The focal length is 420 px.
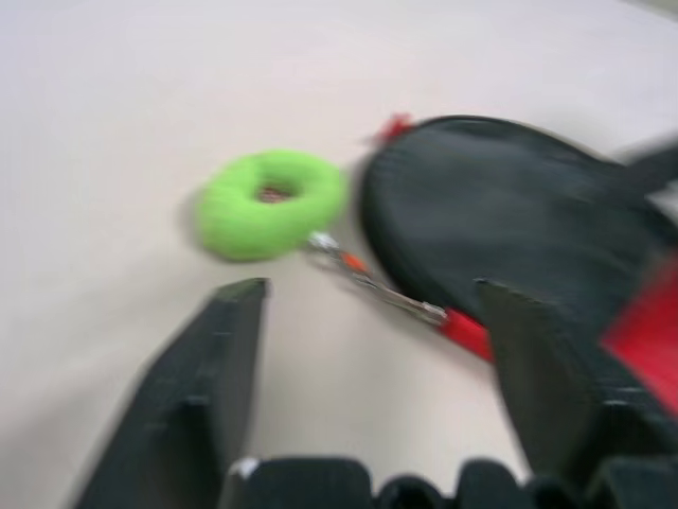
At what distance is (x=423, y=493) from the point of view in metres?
0.06

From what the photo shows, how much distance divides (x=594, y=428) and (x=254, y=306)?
0.07 metres

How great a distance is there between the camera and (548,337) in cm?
7.4

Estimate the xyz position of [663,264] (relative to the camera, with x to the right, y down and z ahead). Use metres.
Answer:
(0.161, 0.001, 0.203)

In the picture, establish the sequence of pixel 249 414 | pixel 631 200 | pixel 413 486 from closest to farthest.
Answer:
pixel 413 486 < pixel 249 414 < pixel 631 200

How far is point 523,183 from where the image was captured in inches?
9.10

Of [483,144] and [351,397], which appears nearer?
[351,397]

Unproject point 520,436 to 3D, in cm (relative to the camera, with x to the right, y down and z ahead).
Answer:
(3.6, 3.4, 8.0)

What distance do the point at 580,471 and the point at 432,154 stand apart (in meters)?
0.19

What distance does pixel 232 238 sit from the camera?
0.18 m

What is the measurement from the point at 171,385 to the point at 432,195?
0.571 ft

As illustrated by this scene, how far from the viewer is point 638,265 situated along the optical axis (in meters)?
0.20

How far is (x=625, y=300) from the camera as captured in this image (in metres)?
0.18

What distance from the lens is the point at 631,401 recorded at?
0.06 m

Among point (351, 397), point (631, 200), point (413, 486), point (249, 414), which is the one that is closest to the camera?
point (413, 486)

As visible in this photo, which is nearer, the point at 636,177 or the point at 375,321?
the point at 375,321

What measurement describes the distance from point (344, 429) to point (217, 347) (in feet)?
0.30

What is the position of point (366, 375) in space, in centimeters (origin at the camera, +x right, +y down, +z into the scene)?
(1.1, 4.4, 16.1)

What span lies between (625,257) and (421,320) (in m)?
0.11

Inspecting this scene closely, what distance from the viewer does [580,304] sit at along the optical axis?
180 millimetres

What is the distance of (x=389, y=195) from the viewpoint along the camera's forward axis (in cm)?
20.6

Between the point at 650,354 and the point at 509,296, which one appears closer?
the point at 509,296
